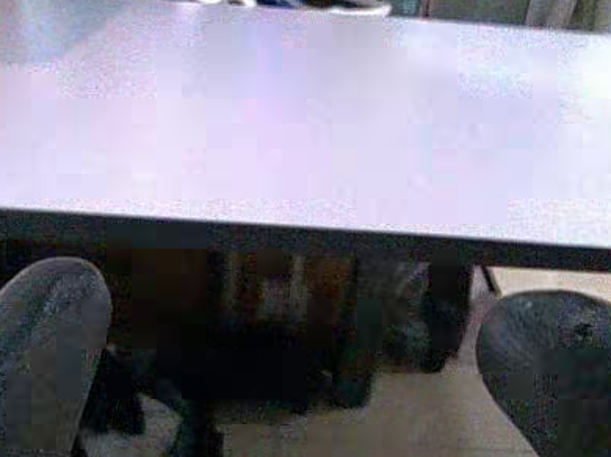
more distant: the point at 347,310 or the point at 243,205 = The point at 347,310
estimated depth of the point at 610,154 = 43.0 cm
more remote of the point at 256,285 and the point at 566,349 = The point at 256,285
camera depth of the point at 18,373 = 6.7 cm
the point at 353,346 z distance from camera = 112.3 cm
